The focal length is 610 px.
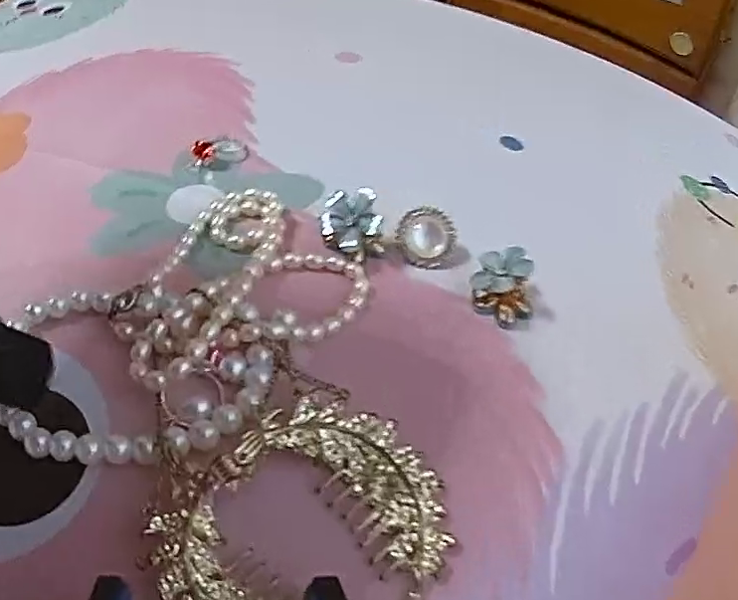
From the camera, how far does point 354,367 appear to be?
6.67 inches

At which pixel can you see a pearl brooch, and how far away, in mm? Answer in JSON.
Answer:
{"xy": [423, 234], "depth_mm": 199}

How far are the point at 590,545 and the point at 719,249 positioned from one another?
16.5 cm

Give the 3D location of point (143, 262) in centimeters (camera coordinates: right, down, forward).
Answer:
(-7.1, -1.4, 18.5)

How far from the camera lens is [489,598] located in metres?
0.133

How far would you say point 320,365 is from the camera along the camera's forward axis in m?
0.168

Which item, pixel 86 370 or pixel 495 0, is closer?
pixel 86 370

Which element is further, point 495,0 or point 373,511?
point 495,0

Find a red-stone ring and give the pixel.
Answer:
(219, 151)

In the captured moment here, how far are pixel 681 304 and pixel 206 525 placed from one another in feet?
0.613

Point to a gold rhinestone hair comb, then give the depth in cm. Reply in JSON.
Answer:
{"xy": [294, 535], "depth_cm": 13.6}

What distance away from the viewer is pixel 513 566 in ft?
0.458

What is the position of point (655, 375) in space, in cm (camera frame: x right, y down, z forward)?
(9.8, 2.0, 18.8)

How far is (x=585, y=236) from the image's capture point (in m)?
0.225

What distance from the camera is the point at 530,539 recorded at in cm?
14.5

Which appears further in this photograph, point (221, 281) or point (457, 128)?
point (457, 128)

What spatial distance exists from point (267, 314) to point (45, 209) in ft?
0.314

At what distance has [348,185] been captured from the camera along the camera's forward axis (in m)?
0.221

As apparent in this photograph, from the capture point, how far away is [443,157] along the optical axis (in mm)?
241

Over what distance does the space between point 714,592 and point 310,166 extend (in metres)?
0.196
